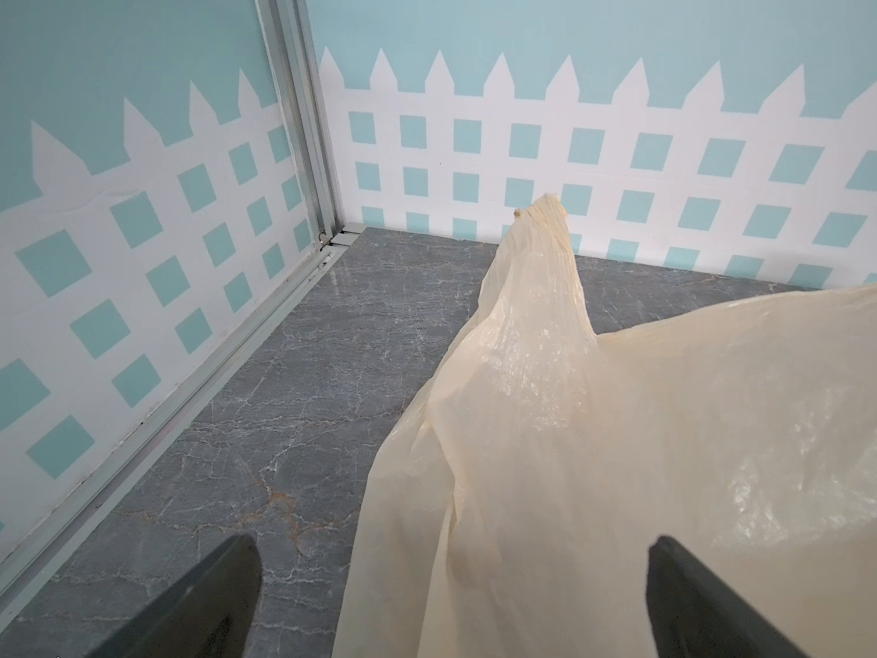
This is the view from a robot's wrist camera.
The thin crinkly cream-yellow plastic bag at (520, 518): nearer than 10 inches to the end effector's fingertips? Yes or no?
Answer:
Yes
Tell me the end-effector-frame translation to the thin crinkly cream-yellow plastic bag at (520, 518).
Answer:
Right 1.6 inches, down 3.3 inches and forward 3.3 inches
